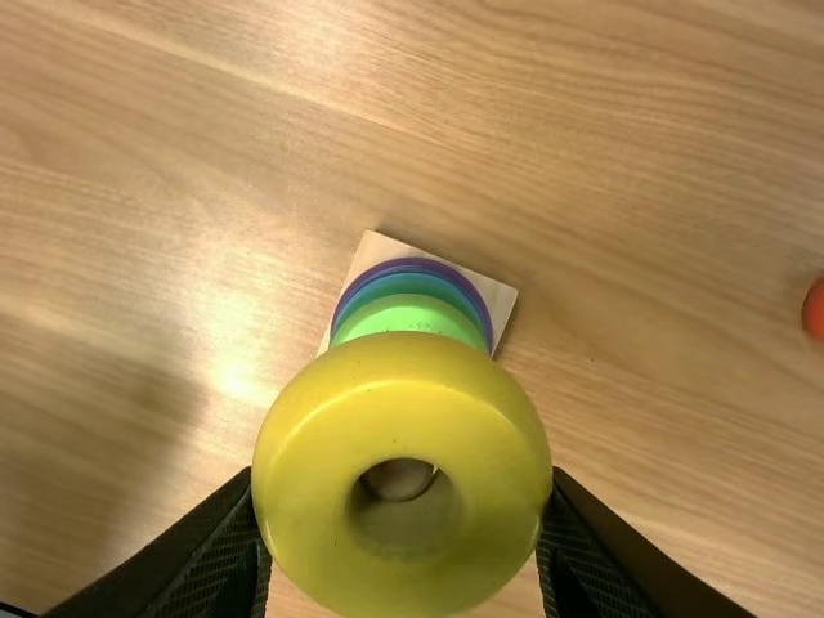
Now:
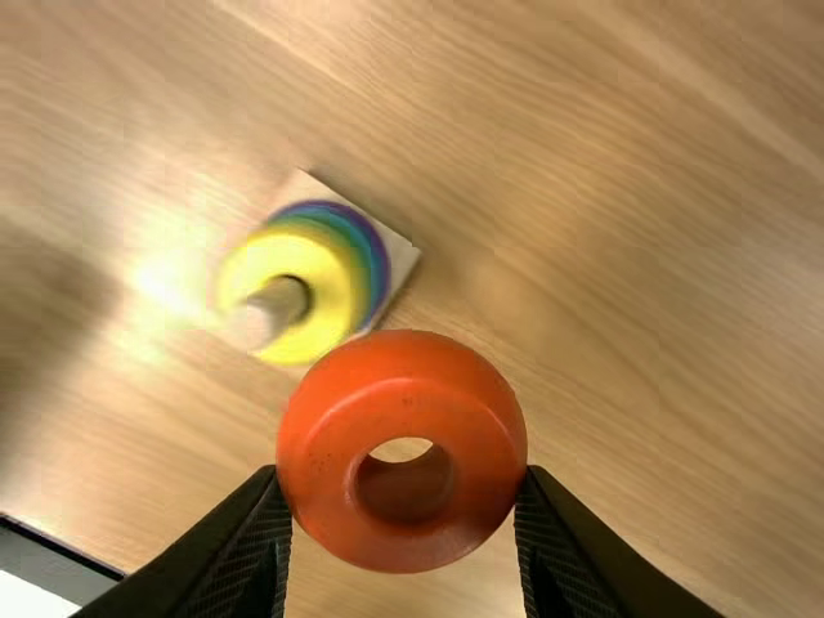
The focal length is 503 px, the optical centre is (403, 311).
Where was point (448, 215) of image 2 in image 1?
[539, 244]
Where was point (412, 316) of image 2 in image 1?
[518, 362]
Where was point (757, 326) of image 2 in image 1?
out of view
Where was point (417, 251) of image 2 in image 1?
[514, 291]
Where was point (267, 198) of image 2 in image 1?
[339, 269]
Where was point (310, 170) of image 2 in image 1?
[379, 228]
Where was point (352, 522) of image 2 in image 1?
moved
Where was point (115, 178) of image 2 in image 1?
[181, 279]
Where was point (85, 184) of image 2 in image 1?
[153, 292]
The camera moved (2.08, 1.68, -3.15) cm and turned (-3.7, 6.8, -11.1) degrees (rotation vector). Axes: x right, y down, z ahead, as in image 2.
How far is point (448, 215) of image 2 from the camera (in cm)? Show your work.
Same point in image 1: (539, 244)
Lens distortion: small
Corrected for the turn = (539, 244) rotated by (3.7, -6.8, 11.1) degrees = (491, 234)
Parallax in x = 491 - 448 = 43 px
Pixels from centre = 491 - 403 = 88 px
Depth = (focal length * move right - pixels from centre * move ahead) / parallax = (503 * 2.08 - 88 * (-3.15)) / 43 = (1046.24 - (-277.2)) / 43 = 1323.44 / 43 = 30.8 cm
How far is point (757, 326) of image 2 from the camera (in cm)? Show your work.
Same point in image 1: out of view, so can't triangulate
Depth by eye ≈ 32.8 cm
